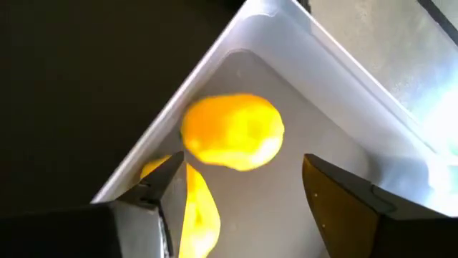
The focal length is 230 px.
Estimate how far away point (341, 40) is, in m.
0.201
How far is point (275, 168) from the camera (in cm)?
18.7
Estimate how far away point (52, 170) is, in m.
0.150
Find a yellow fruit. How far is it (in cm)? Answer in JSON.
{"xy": [232, 128], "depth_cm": 13.5}
